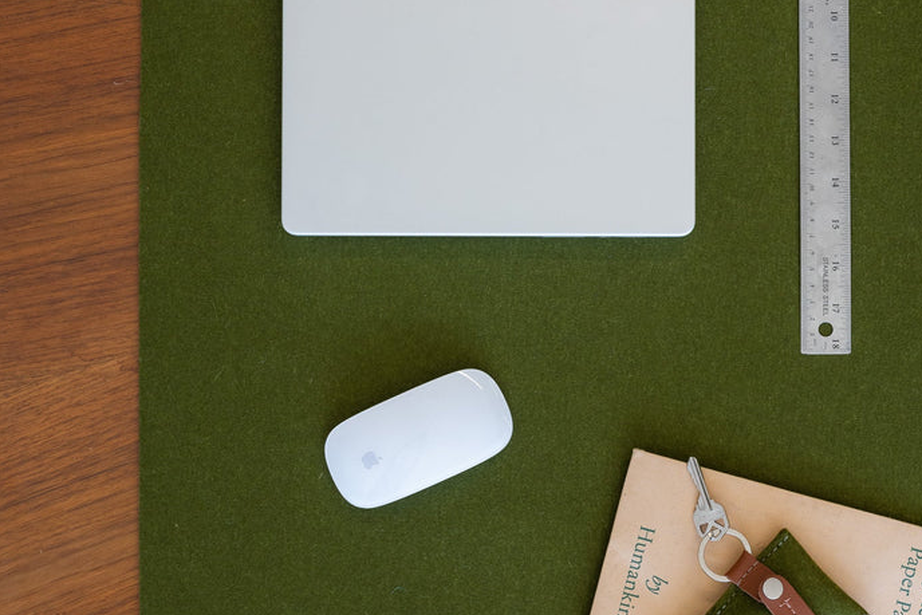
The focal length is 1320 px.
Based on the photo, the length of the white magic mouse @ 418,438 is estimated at 11.1 centimeters.
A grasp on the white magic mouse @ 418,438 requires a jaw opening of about 5.7 centimeters.
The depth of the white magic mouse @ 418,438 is 77.5 centimeters.
